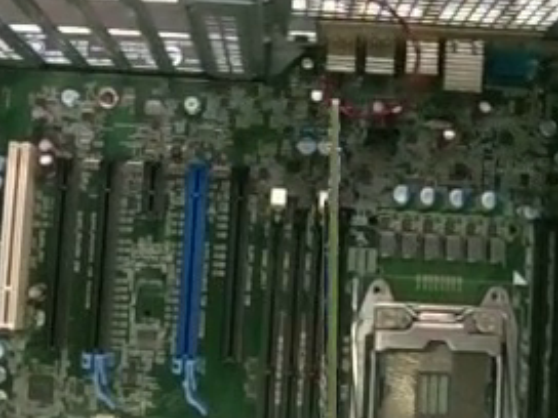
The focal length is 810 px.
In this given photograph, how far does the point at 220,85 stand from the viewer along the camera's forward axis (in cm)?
38.8

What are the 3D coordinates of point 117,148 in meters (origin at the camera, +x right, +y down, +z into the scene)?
(-0.076, -0.028, 0.385)

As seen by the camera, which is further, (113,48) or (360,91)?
(360,91)

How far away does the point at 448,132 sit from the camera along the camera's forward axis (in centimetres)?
37.3

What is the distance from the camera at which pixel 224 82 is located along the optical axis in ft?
1.27

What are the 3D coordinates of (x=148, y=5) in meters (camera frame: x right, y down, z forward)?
(-0.046, -0.073, 0.291)

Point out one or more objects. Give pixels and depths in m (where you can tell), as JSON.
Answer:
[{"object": "CPU socket", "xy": [435, 396], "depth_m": 0.371}, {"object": "ram", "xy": [331, 324]}]

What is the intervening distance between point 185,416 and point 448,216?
154 mm

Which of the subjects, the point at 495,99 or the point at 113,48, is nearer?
the point at 113,48

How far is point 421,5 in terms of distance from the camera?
0.33 meters

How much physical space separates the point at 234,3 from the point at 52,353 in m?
0.19

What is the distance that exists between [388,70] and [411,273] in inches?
3.73

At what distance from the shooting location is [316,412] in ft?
1.22

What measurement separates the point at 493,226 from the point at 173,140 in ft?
0.51

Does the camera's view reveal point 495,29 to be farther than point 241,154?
No

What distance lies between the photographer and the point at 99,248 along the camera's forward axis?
370 mm

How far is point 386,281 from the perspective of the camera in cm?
37.8

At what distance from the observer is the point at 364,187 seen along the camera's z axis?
383 mm
